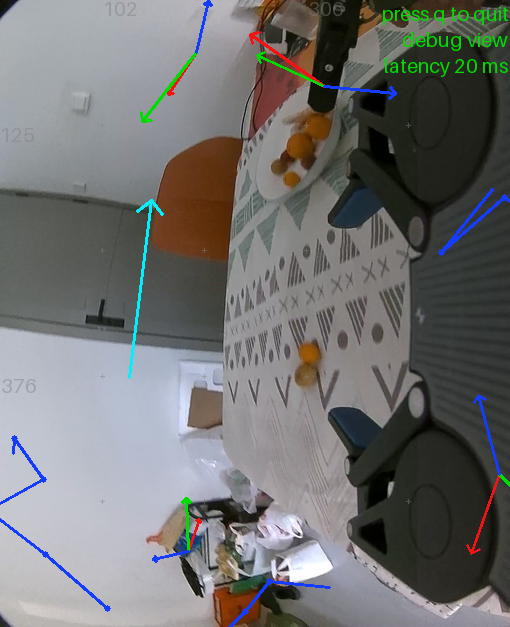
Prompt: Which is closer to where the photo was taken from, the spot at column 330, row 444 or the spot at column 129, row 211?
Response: spot at column 330, row 444

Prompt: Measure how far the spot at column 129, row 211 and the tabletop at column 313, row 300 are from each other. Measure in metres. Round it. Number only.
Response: 1.76

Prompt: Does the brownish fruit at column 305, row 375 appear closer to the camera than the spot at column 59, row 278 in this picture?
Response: Yes

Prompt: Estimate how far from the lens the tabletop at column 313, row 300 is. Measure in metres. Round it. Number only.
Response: 0.36

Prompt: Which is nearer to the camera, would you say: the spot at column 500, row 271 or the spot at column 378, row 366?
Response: spot at column 500, row 271

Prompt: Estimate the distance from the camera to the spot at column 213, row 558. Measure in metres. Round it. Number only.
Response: 1.41

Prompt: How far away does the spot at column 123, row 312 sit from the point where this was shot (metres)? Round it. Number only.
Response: 1.59

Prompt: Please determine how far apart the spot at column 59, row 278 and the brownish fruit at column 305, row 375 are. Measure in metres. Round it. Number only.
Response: 1.69

